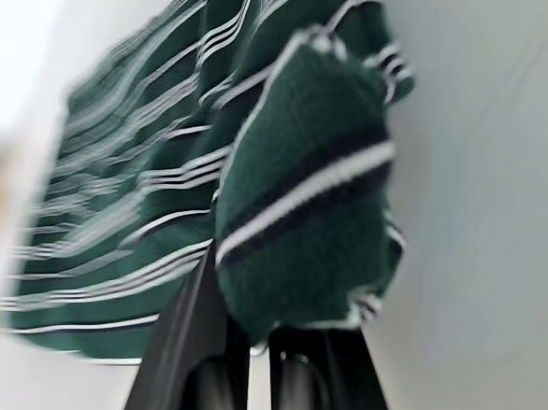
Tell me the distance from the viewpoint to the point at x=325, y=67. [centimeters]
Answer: 6.5
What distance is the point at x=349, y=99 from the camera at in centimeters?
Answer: 6.4
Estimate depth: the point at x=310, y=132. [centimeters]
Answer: 6.2
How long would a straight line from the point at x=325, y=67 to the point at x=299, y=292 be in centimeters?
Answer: 5.0
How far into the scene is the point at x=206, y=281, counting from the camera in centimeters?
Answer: 5.9
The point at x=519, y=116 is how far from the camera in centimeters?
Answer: 9.7
